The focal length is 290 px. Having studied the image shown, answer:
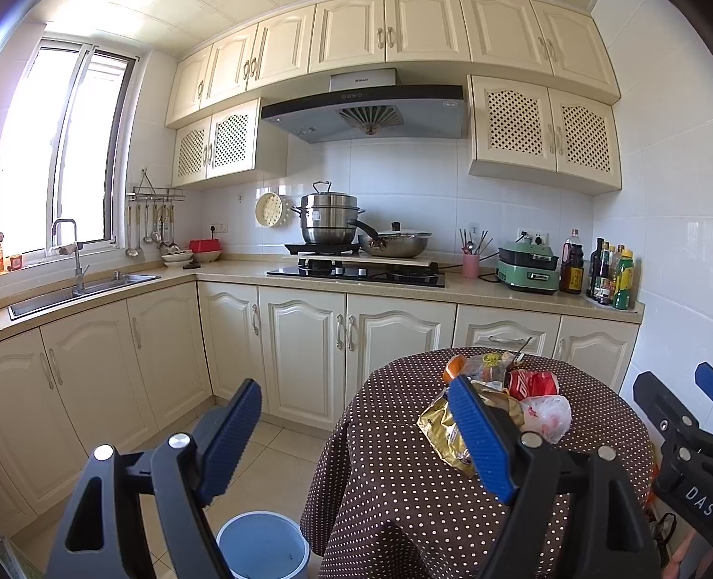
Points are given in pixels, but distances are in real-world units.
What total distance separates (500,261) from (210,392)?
65.25 inches

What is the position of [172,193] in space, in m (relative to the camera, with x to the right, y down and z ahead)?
(-1.259, -0.680, 1.637)

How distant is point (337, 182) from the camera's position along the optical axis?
158.8 centimetres

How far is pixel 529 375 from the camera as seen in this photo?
451 millimetres

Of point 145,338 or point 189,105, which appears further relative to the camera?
point 189,105

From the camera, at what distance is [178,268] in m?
1.51

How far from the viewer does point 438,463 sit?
31.3cm

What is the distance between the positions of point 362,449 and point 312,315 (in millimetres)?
826

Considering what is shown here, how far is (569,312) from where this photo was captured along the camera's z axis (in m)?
0.83

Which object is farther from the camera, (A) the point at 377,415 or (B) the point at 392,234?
(B) the point at 392,234

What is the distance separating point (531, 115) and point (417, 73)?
0.54 metres

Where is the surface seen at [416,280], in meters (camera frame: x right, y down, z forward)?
(0.243, -0.038, 1.157)

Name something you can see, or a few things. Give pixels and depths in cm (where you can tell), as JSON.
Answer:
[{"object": "counter", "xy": [469, 292], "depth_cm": 98.2}, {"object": "sink", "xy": [88, 289]}, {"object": "blue bin", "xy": [263, 553]}, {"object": "steamer pot", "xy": [328, 219], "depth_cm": 129.3}, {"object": "gold snack bag", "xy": [439, 428], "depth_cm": 35.0}]

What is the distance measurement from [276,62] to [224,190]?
1008 millimetres

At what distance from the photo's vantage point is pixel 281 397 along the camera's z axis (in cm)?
128.8

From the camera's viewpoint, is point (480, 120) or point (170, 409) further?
point (170, 409)

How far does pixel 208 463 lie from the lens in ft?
0.21

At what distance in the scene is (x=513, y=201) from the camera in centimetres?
130.6
